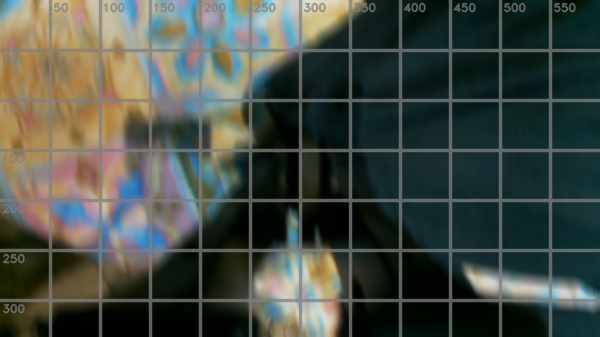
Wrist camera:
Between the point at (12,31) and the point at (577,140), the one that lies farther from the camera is the point at (577,140).
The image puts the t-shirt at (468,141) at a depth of 15.3cm.
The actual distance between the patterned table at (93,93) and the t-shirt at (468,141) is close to 21.6cm.
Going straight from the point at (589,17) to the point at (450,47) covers 9.2cm.
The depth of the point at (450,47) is 14.3cm.
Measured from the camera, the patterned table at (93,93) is 13.7cm away.
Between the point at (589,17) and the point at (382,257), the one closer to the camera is the point at (382,257).
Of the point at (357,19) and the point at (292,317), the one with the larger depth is the point at (292,317).
